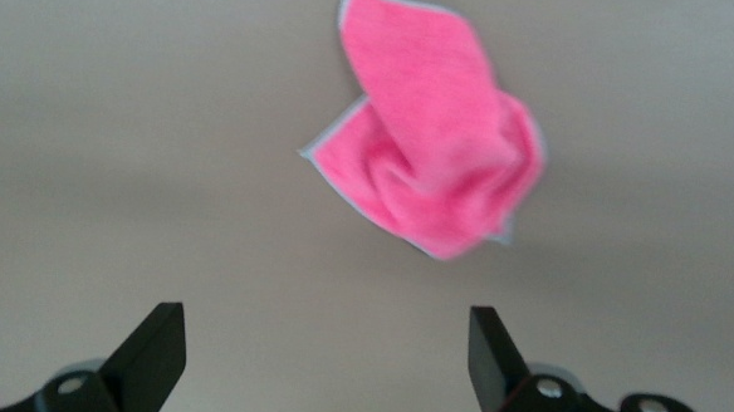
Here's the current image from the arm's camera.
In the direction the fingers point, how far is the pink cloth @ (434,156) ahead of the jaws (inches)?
about 9.2 inches

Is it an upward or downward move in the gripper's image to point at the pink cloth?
up

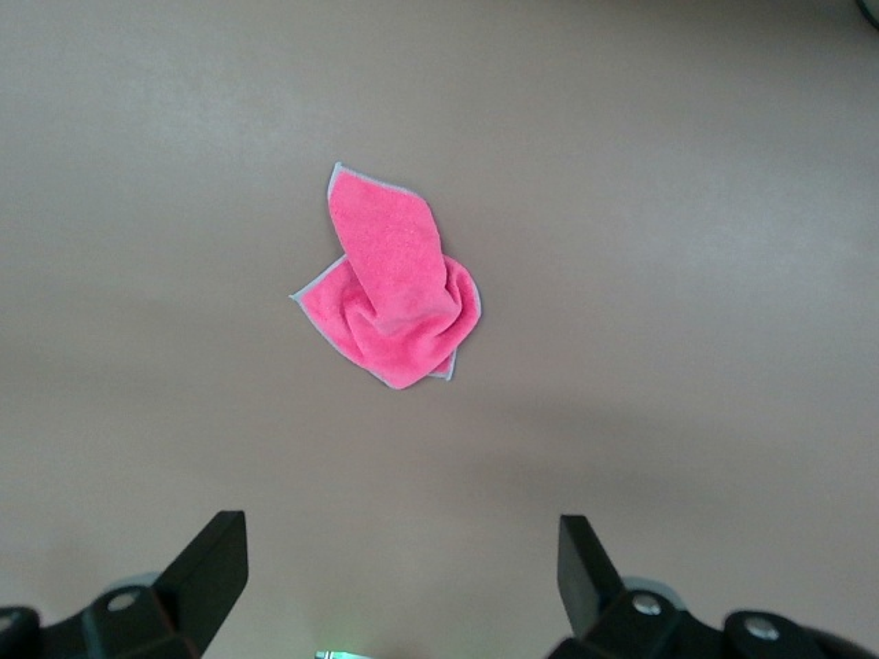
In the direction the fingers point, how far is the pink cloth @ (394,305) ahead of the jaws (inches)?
about 15.8 inches

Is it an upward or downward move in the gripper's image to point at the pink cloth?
up

